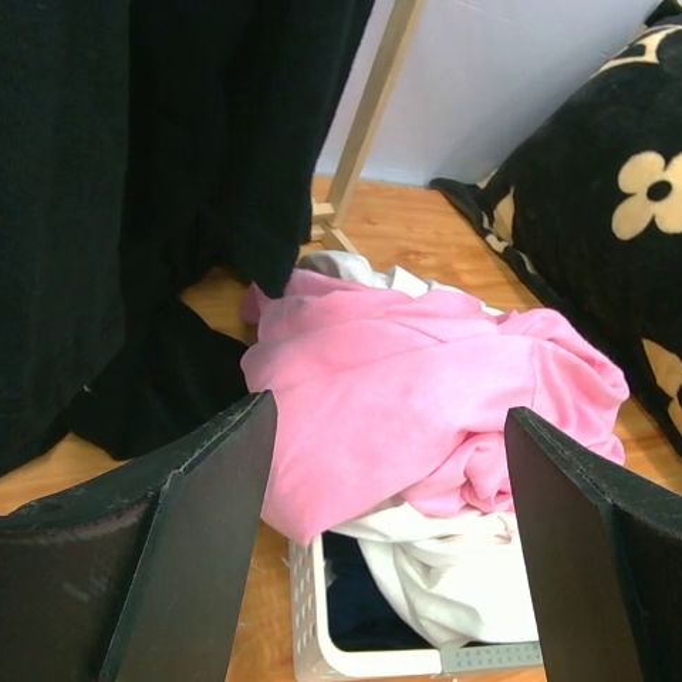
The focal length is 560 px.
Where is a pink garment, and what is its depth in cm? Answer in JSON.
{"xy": [394, 387], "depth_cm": 28.4}
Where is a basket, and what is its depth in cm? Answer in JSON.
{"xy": [318, 657], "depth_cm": 27.0}
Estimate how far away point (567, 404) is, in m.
0.340
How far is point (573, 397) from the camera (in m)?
0.345
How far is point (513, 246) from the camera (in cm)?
75.2
